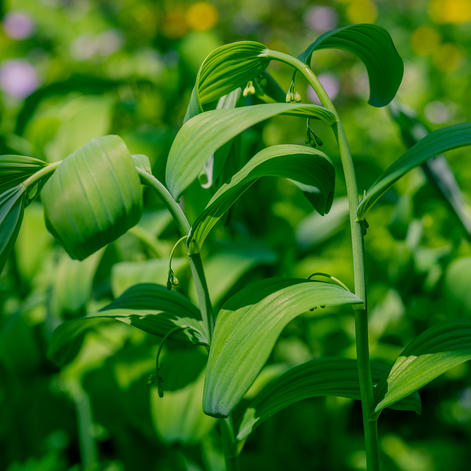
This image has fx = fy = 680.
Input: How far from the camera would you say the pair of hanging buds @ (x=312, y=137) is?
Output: around 462 mm
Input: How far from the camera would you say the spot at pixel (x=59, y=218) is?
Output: around 378 mm
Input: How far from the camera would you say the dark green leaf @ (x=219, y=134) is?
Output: around 378 mm
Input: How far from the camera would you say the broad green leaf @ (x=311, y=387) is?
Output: around 473 mm
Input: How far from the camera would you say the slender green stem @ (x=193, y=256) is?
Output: around 461 mm
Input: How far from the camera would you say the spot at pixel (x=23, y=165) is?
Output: around 414 mm
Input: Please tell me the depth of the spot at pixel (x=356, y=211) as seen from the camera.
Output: around 428 mm
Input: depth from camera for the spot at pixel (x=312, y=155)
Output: around 421 mm
